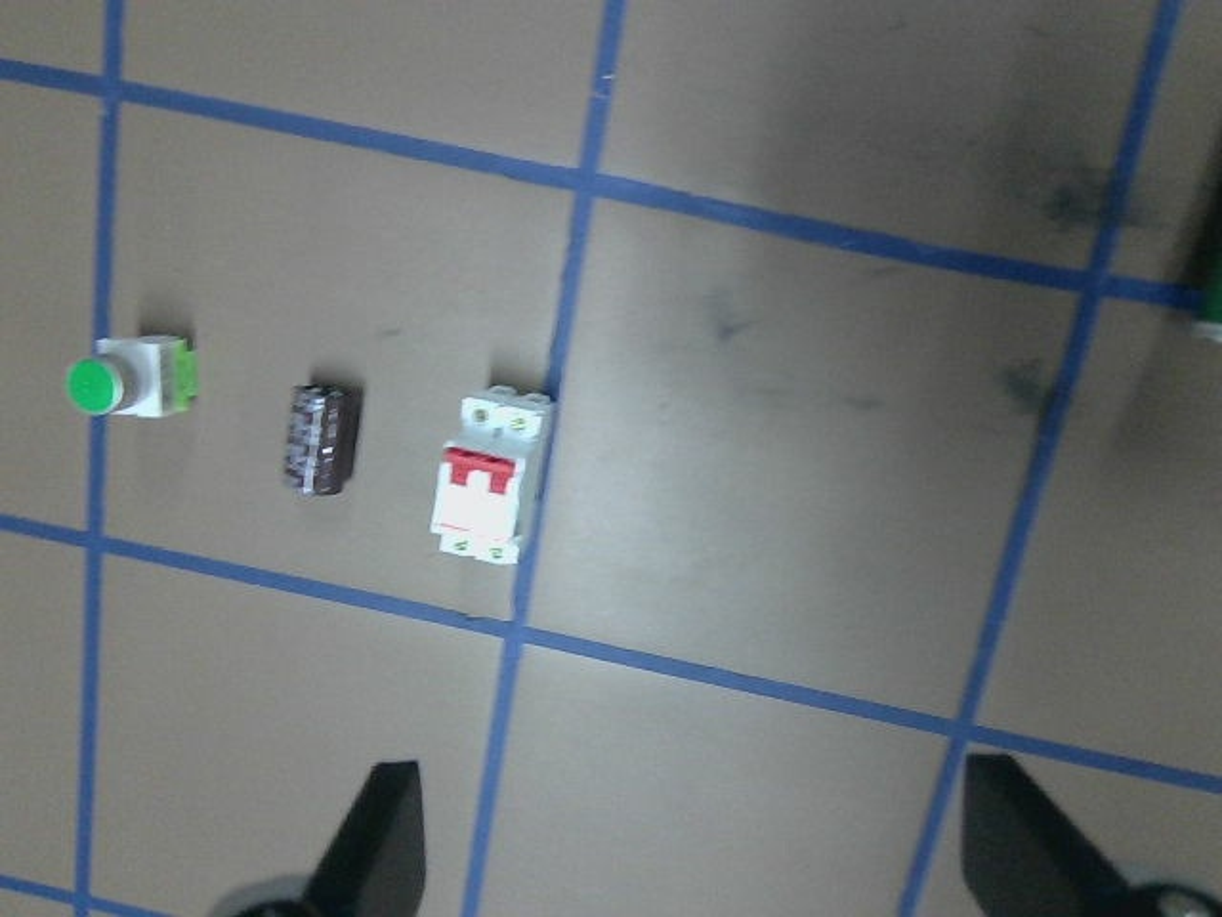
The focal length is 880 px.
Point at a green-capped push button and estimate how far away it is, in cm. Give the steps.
Location: (96, 383)
Edge pixels: (95, 358), (95, 413)
Size in pixels = 413 - 358 = 55 px
Physical size ≈ 2.7 cm
Depth = focal length * physical size / size in pixels = 880 * 2.7 / 55 = 43.2 cm
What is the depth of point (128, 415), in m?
0.473
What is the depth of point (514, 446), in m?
0.424
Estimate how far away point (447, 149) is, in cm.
42.8
